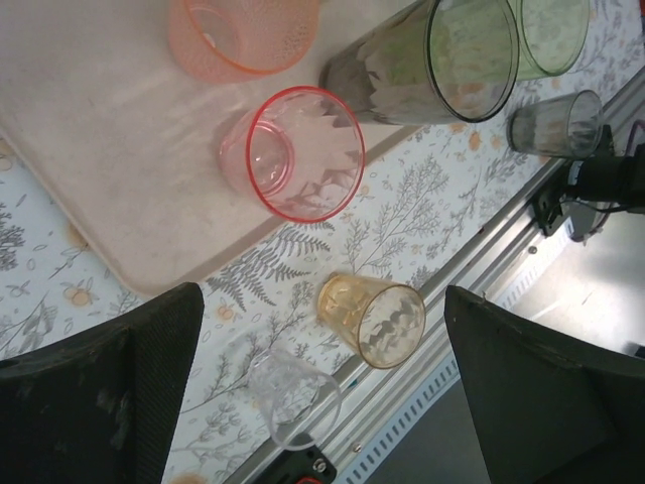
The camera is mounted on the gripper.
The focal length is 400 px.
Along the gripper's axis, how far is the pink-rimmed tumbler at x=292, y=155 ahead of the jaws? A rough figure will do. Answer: 7 inches.
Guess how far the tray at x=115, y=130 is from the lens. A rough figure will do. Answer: 11 inches.
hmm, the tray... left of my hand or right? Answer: Left.
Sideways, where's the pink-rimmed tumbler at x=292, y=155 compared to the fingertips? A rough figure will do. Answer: Left: 1 inch.
